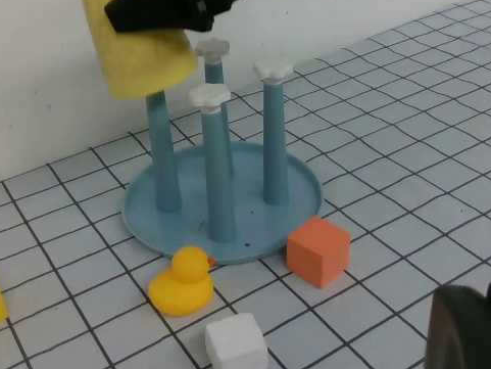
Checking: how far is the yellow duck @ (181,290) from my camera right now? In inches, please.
It's roughly 18.3 inches from the lens.

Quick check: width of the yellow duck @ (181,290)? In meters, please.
Around 0.054 meters across.

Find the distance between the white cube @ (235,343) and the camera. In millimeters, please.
Approximately 410 millimeters.

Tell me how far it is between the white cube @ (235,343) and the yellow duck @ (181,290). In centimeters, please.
Around 7.2 centimeters.

